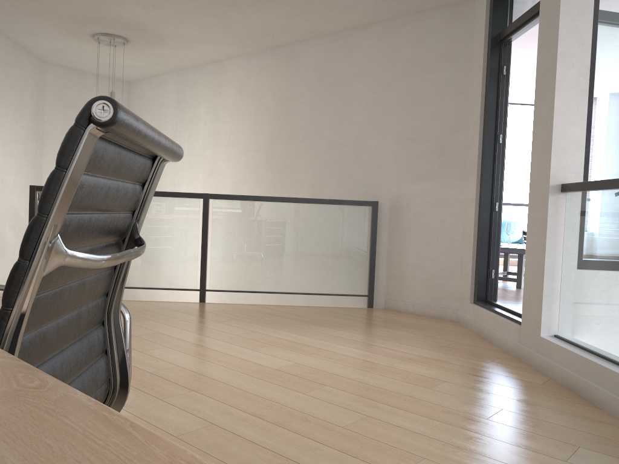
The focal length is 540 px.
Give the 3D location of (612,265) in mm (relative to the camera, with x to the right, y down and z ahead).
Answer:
(1504, 167, 2664)

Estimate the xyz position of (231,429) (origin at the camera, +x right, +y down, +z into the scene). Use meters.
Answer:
(-0.31, 0.78, 2.10)

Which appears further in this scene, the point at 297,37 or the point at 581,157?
the point at 297,37

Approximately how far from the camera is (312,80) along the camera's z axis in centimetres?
563

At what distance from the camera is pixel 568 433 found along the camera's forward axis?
7.27ft

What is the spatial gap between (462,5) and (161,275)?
3.53 meters

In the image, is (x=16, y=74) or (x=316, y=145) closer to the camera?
(x=316, y=145)

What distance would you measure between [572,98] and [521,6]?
1.21 meters

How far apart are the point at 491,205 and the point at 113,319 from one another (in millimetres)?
3653

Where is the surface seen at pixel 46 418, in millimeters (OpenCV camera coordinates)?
(-139, 98, 283)

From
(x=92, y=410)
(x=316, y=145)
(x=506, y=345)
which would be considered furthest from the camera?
(x=316, y=145)

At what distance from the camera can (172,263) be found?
4.90m

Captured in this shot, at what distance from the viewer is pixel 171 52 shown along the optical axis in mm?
6366

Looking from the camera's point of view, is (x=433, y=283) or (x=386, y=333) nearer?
(x=386, y=333)

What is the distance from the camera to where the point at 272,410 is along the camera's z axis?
7.64ft

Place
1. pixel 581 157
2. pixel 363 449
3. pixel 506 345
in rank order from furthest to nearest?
pixel 506 345 → pixel 581 157 → pixel 363 449

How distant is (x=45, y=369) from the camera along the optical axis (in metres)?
0.80

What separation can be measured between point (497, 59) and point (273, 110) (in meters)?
2.62

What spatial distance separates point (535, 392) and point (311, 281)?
255 cm

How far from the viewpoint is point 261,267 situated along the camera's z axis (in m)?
4.96

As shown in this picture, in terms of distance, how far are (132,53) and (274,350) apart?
4702 mm

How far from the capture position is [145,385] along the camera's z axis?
2575 mm

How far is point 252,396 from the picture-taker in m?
2.50
